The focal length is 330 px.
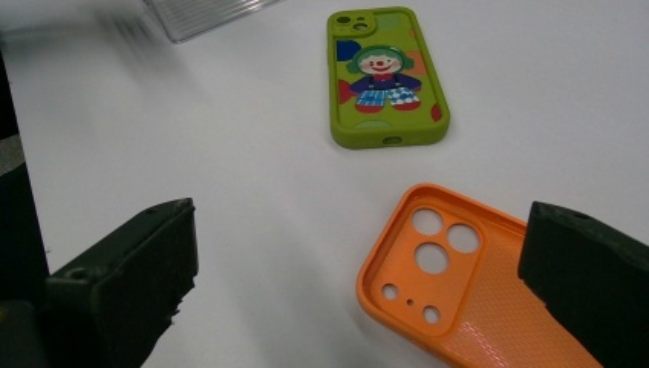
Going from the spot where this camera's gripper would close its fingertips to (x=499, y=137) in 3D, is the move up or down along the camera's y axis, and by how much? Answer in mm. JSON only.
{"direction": "up", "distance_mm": 38}

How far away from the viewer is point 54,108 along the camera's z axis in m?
0.27

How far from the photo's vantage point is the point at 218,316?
0.16m

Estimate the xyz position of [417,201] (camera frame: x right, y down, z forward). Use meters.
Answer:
(0.052, 0.009, 0.184)

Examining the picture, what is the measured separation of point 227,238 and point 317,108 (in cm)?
11.1

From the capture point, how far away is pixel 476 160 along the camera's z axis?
0.648ft

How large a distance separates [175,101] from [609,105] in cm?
30.4

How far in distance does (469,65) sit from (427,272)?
16.9 centimetres

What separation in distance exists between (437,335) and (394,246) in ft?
0.15

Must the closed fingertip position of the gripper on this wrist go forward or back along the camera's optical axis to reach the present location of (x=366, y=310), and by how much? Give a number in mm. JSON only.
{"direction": "forward", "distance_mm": 37}

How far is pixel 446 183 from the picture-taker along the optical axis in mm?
190

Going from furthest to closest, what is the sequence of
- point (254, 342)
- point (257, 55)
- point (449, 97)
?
1. point (257, 55)
2. point (449, 97)
3. point (254, 342)

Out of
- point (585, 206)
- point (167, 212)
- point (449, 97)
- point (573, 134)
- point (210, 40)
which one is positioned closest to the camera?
point (167, 212)

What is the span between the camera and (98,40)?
327mm

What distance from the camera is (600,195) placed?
176 mm

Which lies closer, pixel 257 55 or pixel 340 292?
pixel 340 292

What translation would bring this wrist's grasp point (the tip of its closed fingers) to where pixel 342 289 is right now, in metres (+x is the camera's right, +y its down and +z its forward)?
(0.000, 0.042, 0.049)

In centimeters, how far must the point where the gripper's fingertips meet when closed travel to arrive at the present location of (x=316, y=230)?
7.2

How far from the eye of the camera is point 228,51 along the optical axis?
0.956ft

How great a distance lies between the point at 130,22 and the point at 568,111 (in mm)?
400

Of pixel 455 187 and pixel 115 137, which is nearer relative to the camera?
pixel 455 187

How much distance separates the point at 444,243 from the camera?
0.17 meters

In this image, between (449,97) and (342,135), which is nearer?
(342,135)

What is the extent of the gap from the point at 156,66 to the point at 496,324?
31.2 cm

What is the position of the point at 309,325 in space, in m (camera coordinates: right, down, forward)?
(-0.006, 0.065, 0.153)

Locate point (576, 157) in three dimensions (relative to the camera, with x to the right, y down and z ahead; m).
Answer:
(0.147, -0.016, 0.191)

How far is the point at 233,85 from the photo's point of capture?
263mm
